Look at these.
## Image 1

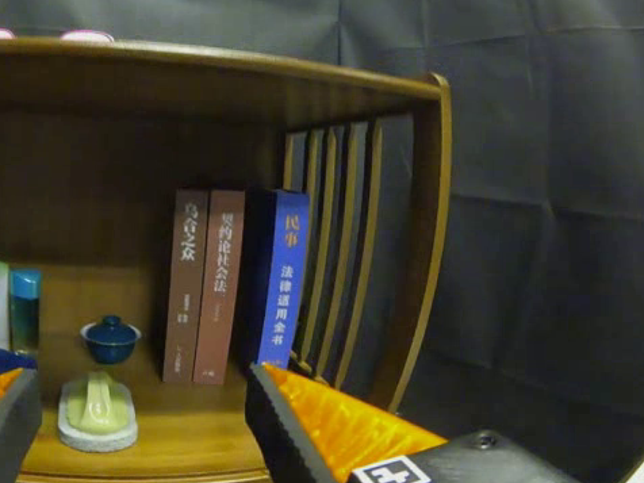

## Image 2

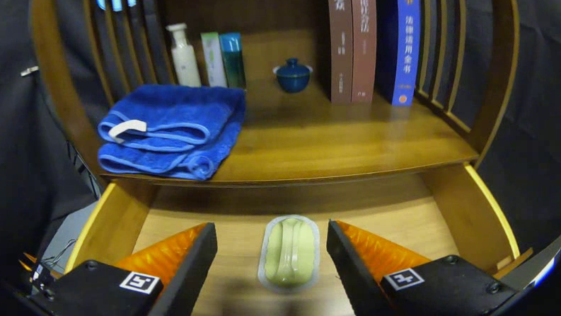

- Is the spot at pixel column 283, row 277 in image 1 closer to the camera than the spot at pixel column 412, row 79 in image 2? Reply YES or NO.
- NO
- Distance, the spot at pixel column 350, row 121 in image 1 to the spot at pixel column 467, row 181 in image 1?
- 50.8cm
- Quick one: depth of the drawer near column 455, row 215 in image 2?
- 25.7cm
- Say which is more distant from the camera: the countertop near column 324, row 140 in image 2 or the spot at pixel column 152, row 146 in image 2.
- The countertop near column 324, row 140 in image 2
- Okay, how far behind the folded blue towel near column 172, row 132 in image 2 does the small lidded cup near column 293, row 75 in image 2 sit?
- 13.5cm
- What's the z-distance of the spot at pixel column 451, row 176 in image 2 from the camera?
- 27.3cm
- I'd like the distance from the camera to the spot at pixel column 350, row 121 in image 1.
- 51.0cm
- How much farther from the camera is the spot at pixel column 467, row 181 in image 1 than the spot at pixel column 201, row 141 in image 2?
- 68.4cm
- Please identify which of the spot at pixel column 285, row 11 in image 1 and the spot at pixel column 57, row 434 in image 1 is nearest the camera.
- The spot at pixel column 57, row 434 in image 1
